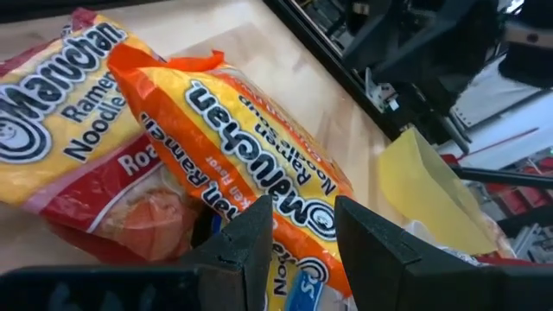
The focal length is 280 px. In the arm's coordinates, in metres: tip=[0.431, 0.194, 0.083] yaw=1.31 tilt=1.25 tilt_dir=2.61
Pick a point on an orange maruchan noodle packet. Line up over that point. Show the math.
Orange maruchan noodle packet: pixel (237, 151)
Where the gripper would land: (235, 253)
Offset right in the image: about -0.026 m
Offset up in the image: about 0.027 m
Image right, in the arm's axes = (cos(yaw), sin(yaw)) = (cos(1.31), sin(1.31)) = (0.258, 0.966)
Image up, in the arm's axes = (-sin(yaw), cos(yaw)) = (-0.966, 0.258)
Move = offset right * image right + offset up * image up = -0.026 * (0.258, 0.966) + 0.027 * (-0.966, 0.258) = (-0.033, -0.018) m
Target = tip + move = (0.431, 0.194) + (-0.033, -0.018) = (0.398, 0.176) m
Distance to move = sqrt((-0.033)^2 + (-0.018)^2) = 0.038 m
Lined up before the move (within 0.02 m)? 0.038 >= 0.02, so no
